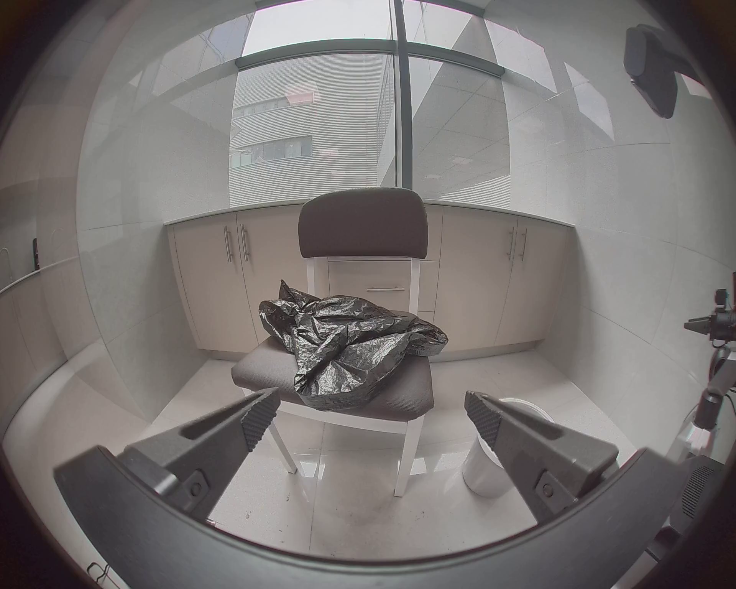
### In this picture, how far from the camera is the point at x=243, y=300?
Its depth is about 782mm.

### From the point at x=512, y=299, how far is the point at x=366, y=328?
Straight line: 854mm.

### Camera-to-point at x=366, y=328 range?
Roughly 387mm.

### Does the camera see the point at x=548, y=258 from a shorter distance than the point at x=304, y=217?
No

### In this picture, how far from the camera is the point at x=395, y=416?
Estimated at 268mm.

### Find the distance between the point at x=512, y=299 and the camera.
851mm or so.

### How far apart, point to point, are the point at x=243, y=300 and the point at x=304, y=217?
Around 491mm.

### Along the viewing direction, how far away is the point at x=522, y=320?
I'd say 896mm.

